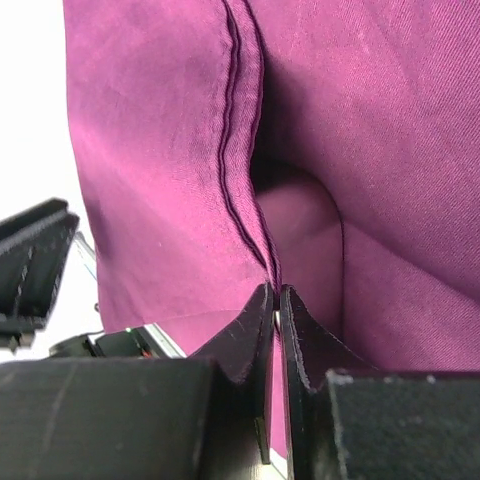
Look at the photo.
**At what distance from the camera does the fabric at pixel (438, 117) appear? I need it in centimeters.**
12.8

**If the jaws kept going straight ahead, would they pass within 3.7 centimetres of the fabric at pixel (438, 117)? True or false?**
false

